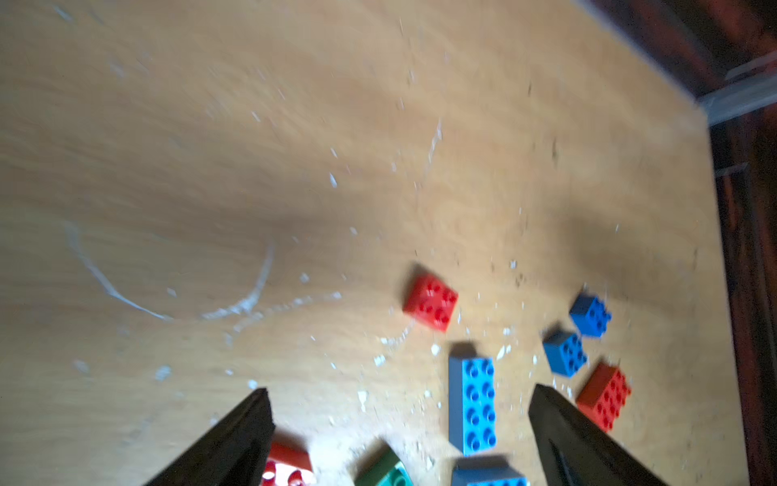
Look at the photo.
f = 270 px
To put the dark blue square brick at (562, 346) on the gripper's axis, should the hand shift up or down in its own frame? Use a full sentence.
In the tool frame, pointing straight at the dark blue square brick at (562, 346) requires the gripper to move down.

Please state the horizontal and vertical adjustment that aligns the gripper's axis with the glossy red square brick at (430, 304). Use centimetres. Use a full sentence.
To center the glossy red square brick at (430, 304) on the tool axis, the gripper moves 2.6cm right and 4.4cm down.

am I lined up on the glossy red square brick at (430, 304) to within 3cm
No.

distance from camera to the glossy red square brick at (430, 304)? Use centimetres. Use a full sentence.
From the viewpoint of this photo, the glossy red square brick at (430, 304) is 20.9cm away.

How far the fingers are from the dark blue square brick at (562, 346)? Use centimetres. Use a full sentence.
The dark blue square brick at (562, 346) sits 24.6cm from the gripper's fingertips.

